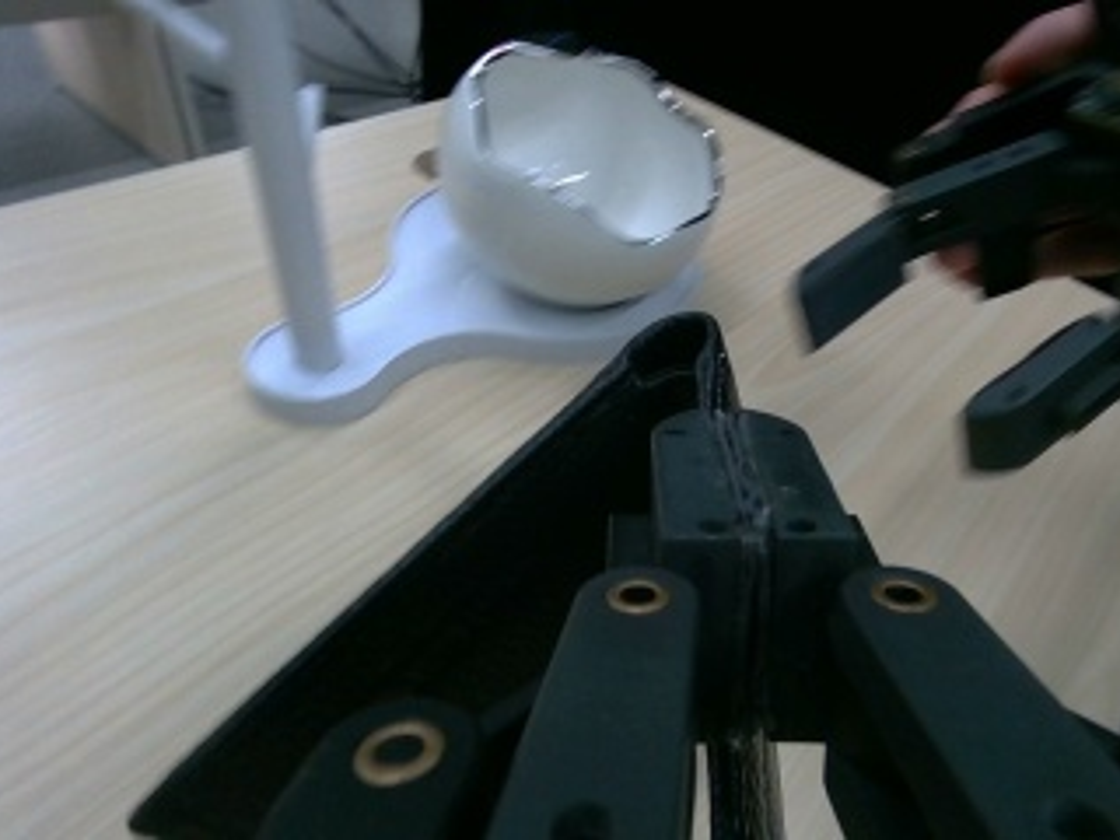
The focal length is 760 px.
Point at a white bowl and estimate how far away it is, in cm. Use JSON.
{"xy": [575, 218], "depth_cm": 31.6}
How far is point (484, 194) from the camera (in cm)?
32.5
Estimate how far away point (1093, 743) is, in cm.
5.1
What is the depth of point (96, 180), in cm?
160.1
